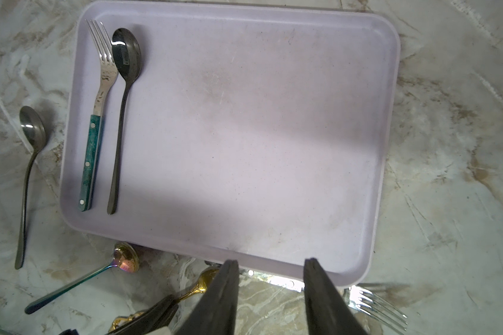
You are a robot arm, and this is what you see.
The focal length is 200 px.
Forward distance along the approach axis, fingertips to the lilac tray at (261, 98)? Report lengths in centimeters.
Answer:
17.1 cm more.
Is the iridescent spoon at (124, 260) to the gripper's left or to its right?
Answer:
Left, that's it.
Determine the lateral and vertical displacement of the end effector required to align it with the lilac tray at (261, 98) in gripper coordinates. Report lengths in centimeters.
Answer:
The alignment correction needed for the lilac tray at (261, 98) in the end effector's frame is 1.4 cm to the left and 4.0 cm up.
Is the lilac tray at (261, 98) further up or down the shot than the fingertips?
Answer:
The lilac tray at (261, 98) is further up in the shot.
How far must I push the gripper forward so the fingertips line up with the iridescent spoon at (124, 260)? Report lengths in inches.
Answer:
The iridescent spoon at (124, 260): 3.9 in.
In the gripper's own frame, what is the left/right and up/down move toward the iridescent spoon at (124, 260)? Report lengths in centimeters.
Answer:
The gripper should go 17.9 cm to the left and 12.5 cm down.
